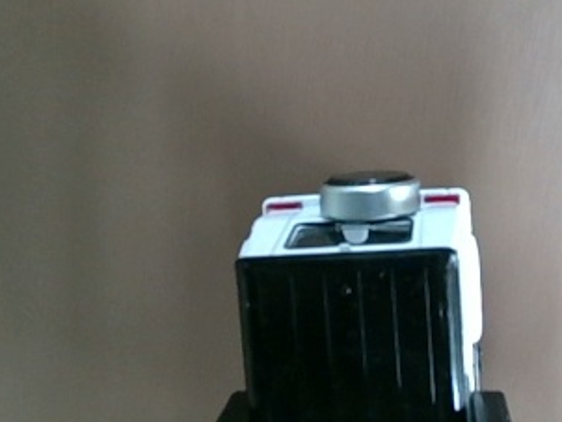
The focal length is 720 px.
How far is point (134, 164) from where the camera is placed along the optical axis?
0.628 ft

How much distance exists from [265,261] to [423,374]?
0.034 metres

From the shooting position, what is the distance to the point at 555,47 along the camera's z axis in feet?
0.531

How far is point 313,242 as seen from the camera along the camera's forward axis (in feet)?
0.437

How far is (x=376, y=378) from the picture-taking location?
129mm

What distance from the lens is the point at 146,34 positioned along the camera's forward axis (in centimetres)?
18.5

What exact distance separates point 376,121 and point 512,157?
0.113ft

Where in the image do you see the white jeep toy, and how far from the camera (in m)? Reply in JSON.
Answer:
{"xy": [360, 374], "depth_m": 0.129}

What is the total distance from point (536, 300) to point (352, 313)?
6.7 cm

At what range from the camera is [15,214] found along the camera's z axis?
0.201 m

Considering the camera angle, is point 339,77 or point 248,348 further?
point 339,77

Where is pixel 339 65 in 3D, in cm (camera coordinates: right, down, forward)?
(1.4, -3.6, 17.5)

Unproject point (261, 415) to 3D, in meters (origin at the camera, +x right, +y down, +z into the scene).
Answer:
(-0.003, 0.037, 0.136)

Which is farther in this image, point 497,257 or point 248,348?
point 497,257

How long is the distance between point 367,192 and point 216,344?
7.8cm

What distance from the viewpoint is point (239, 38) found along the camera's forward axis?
0.590 feet

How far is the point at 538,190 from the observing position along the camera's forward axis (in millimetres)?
168

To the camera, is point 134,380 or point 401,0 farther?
point 134,380
